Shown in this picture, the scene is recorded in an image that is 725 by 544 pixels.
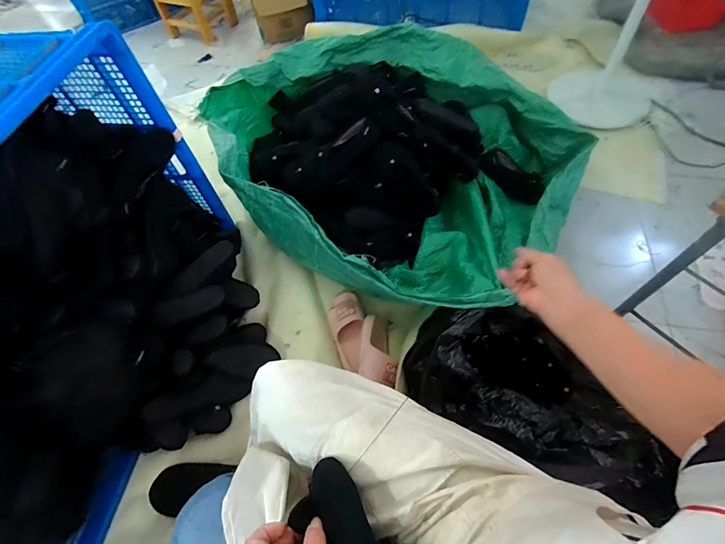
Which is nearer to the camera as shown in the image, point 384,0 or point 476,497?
point 476,497

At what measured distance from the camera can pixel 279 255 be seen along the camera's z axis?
1.167m

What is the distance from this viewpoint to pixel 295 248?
101.8 cm

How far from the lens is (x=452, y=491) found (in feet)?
1.399

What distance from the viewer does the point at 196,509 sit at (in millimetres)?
456

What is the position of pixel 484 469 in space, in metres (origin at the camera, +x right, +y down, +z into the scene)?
(0.155, 0.251, 0.457)

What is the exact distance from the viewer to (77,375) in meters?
0.793

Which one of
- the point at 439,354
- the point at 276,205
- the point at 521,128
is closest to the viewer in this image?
the point at 439,354

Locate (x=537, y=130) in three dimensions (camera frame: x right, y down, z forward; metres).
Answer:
(0.623, -0.504, 1.274)

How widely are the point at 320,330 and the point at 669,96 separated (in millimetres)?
2029

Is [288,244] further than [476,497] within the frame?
Yes

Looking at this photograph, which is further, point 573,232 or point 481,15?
point 481,15

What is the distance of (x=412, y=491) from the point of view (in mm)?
450

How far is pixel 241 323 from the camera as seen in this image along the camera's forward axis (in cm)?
105.9

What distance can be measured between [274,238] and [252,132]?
48.1cm

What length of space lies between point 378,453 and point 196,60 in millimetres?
2214

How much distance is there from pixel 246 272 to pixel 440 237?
1.983 feet

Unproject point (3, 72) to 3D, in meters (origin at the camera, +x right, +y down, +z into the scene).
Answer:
(-0.687, -0.383, 0.687)

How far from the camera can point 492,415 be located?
2.341ft

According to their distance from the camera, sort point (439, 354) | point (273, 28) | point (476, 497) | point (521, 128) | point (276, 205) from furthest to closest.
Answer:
1. point (273, 28)
2. point (521, 128)
3. point (276, 205)
4. point (439, 354)
5. point (476, 497)

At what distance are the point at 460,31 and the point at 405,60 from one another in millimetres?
564

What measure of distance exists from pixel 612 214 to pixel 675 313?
14.89 inches

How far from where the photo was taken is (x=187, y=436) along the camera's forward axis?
87.8 cm
